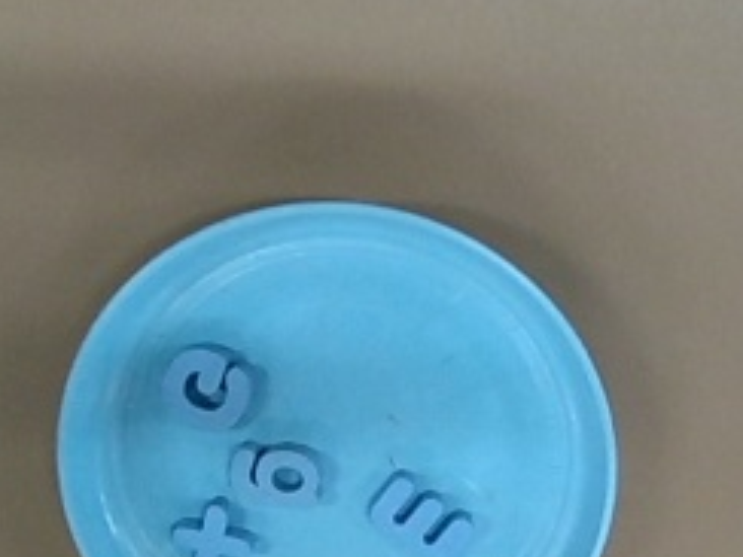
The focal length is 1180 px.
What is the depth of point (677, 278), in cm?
41.7
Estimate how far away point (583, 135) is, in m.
0.403
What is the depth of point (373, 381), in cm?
42.8
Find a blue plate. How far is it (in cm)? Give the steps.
Location: (342, 436)
Opposite edges: (59, 461), (616, 461)
Size in the image = 616 - 59 = 557 px
Actual size: about 19.7 cm
Distance = focal length * actual size / size in the image = 1180 * 19.7 / 557 = 41.7 cm
